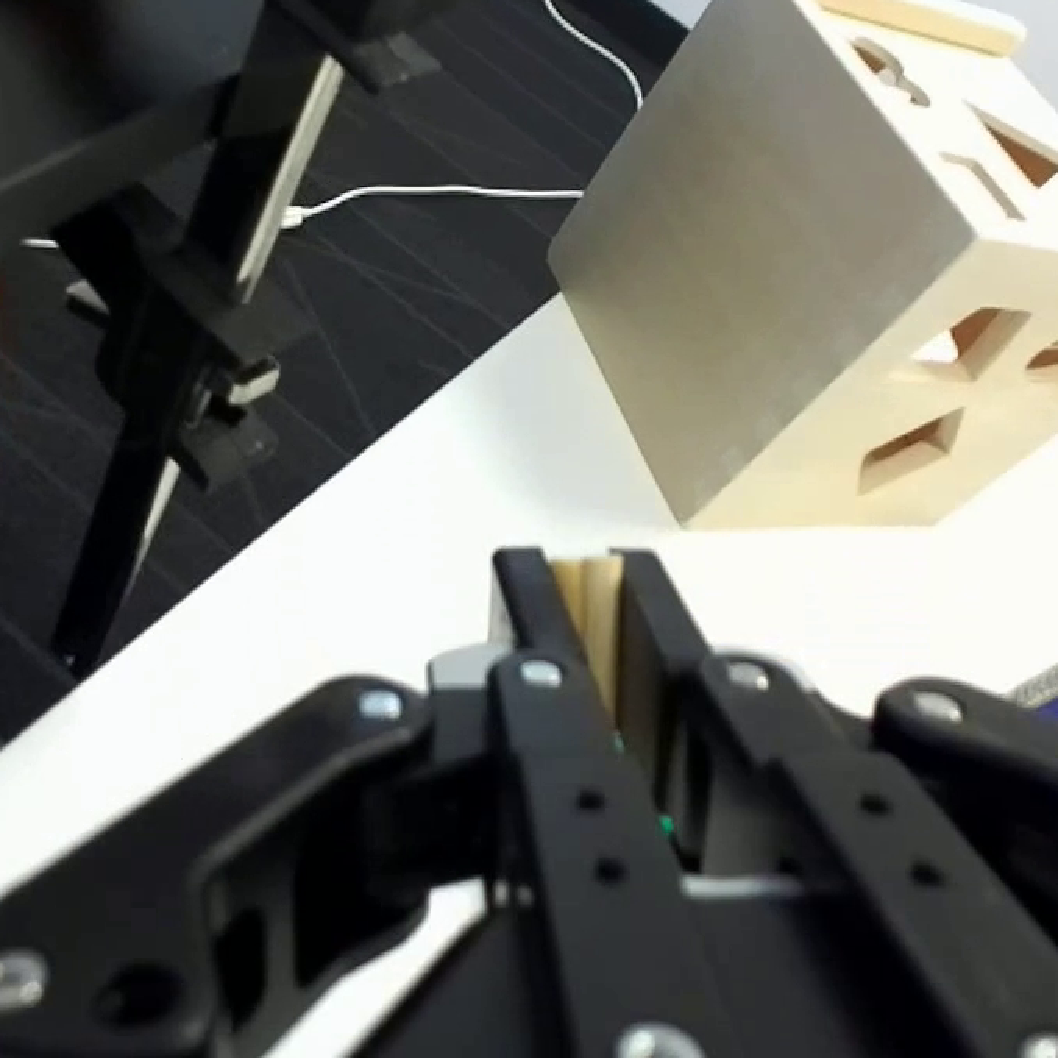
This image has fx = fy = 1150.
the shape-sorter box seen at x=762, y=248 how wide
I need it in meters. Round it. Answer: ~0.21 m.
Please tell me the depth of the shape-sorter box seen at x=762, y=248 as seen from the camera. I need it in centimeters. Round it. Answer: ~38 cm.
